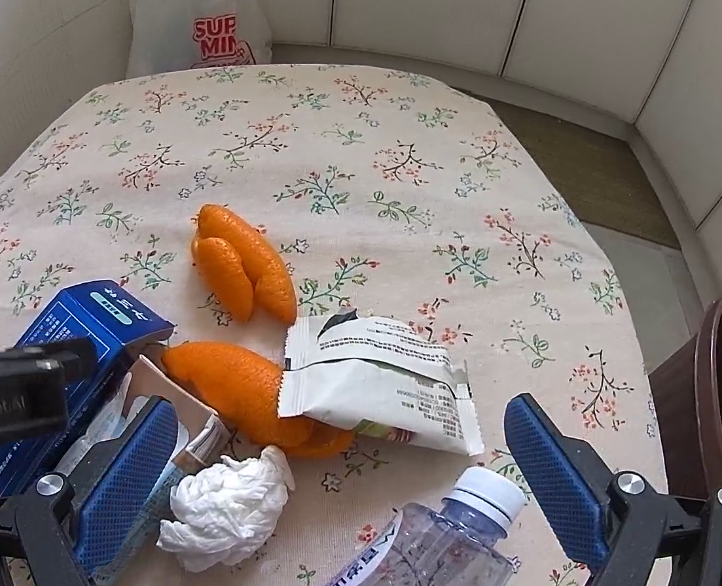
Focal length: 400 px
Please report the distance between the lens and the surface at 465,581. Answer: Close to 0.115 m.
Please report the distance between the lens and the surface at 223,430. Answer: Close to 0.160 m.
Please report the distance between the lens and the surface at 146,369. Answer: Close to 0.161 m.
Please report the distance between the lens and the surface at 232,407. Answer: Close to 0.164 m.
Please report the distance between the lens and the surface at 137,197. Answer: Close to 0.262 m.
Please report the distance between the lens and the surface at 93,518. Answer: Close to 0.057 m.
